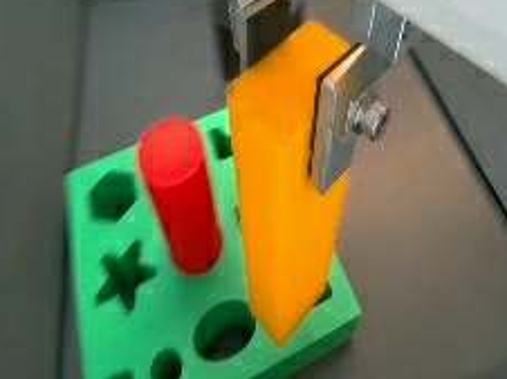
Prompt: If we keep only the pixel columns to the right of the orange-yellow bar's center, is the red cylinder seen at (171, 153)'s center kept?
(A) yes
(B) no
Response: (B) no

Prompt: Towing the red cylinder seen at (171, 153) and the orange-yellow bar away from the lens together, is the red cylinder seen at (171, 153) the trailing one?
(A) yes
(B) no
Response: (B) no

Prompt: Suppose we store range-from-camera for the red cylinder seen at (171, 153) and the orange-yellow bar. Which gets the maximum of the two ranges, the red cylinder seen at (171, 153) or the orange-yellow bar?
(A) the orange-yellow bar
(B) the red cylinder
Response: (B) the red cylinder

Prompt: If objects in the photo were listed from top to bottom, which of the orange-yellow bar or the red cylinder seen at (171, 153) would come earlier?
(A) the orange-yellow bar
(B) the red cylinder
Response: (B) the red cylinder

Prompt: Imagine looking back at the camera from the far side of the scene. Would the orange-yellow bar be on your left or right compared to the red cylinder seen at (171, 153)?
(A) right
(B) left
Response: (B) left

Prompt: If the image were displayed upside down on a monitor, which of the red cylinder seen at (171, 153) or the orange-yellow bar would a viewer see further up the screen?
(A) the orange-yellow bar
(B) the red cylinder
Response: (A) the orange-yellow bar

